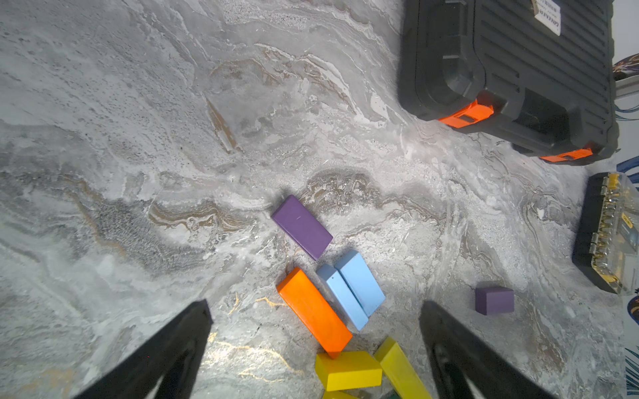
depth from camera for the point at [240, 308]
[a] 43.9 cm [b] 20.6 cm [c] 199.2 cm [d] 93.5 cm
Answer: b
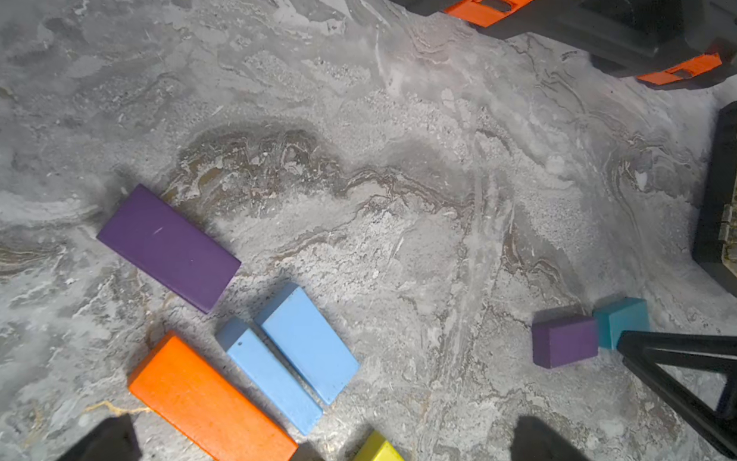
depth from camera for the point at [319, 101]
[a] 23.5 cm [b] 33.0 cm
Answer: a
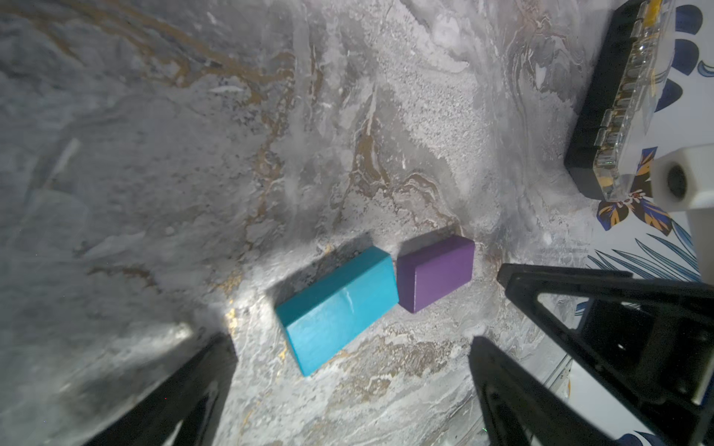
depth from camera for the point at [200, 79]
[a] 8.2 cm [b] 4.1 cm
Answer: a
